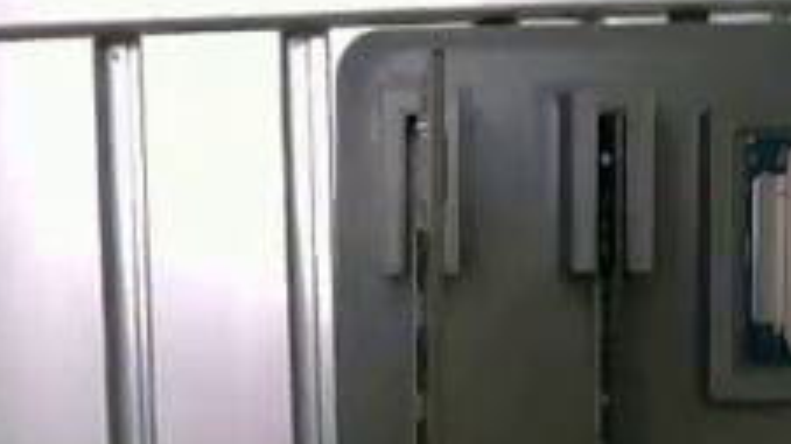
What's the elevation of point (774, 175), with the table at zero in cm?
1.8 cm
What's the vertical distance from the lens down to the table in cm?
28.9 cm
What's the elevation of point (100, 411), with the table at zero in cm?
0.0 cm
